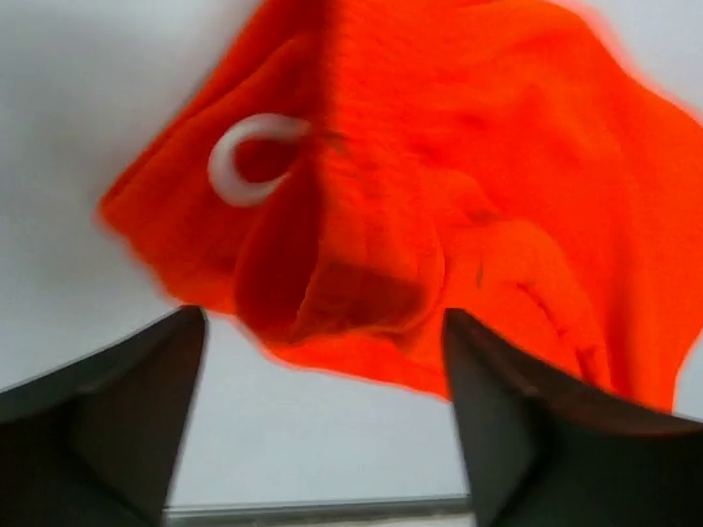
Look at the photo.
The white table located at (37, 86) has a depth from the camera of 19.9 centimetres.
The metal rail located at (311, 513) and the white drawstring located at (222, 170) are 34.1 centimetres apart.
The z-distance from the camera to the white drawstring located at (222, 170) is 21.8 centimetres.
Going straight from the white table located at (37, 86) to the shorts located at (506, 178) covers 23.0 centimetres.
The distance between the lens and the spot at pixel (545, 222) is 31.1 centimetres.
